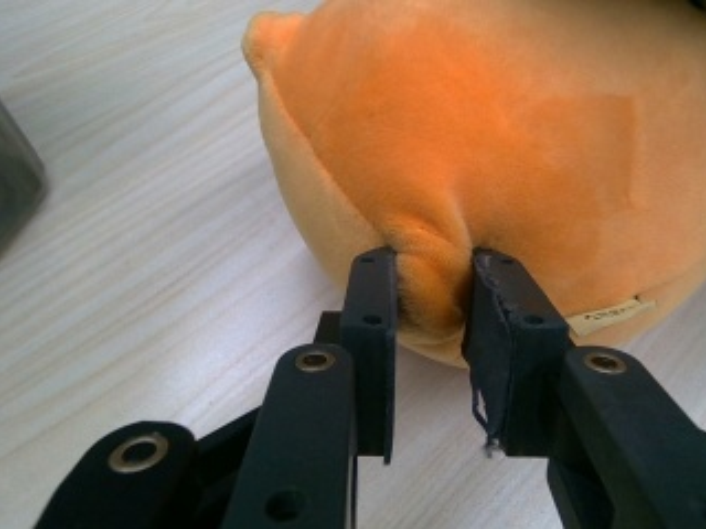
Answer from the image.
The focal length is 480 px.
### Need the closer of the surface at (x=508, y=270) and the surface at (x=413, y=433) to the camera.
A: the surface at (x=413, y=433) B: the surface at (x=508, y=270)
B

### Need the closer of the orange plush toy at (x=510, y=144) and the surface at (x=122, y=201) to the camera.
A: the surface at (x=122, y=201) B: the orange plush toy at (x=510, y=144)
B

### Need the closer of the surface at (x=307, y=411) and the surface at (x=682, y=261) to the camera.
A: the surface at (x=682, y=261) B: the surface at (x=307, y=411)
B

### I'd like to know the distance between the orange plush toy at (x=510, y=144) and the surface at (x=157, y=296).
A: 7.1 centimeters B: 14.2 centimeters
B

